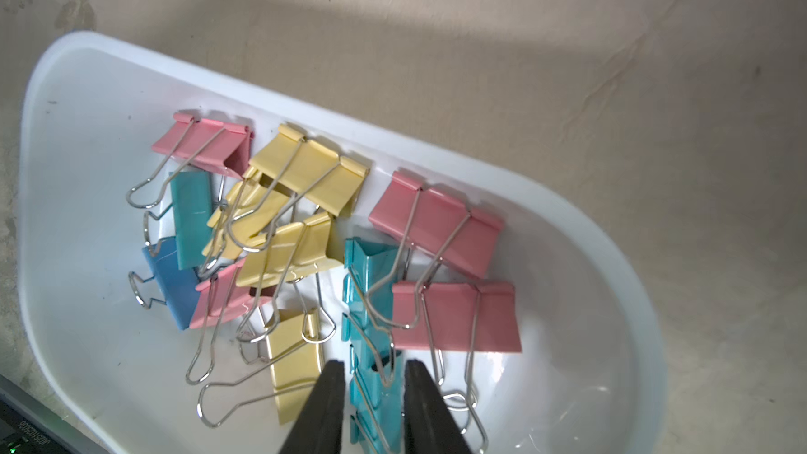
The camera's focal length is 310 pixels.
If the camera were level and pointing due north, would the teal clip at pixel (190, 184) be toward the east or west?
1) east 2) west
2
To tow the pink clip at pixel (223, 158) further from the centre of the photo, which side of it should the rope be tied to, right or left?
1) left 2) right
1
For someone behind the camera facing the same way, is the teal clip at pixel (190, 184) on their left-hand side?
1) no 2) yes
2
